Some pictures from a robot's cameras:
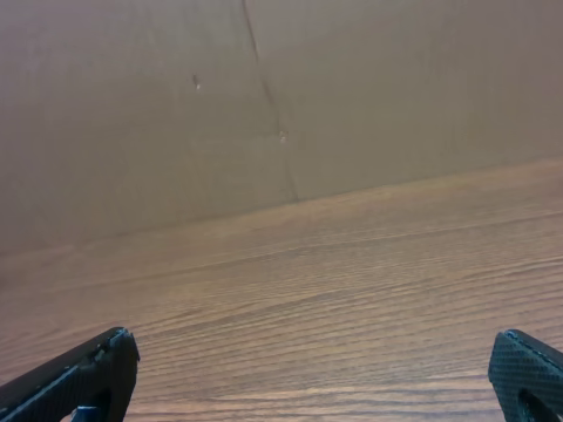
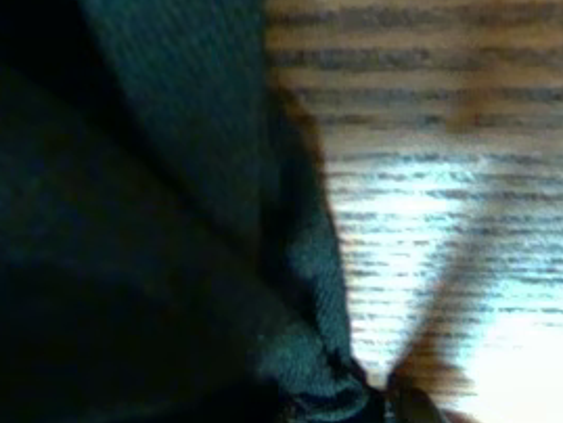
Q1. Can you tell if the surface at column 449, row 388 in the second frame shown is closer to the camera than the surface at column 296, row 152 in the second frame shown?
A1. No

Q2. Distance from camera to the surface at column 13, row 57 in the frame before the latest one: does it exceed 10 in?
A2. Yes

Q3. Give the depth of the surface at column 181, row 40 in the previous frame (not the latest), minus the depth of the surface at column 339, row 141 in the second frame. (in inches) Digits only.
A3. 19.4

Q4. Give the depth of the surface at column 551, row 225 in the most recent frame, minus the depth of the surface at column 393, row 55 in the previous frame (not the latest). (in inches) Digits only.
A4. -18.1

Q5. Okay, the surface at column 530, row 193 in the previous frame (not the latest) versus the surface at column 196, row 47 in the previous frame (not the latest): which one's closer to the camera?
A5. surface at column 530, row 193 in the previous frame (not the latest)

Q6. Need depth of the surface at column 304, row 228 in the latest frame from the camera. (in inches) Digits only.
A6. 3.0

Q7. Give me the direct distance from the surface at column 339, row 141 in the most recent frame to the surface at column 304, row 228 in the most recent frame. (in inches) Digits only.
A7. 0.5

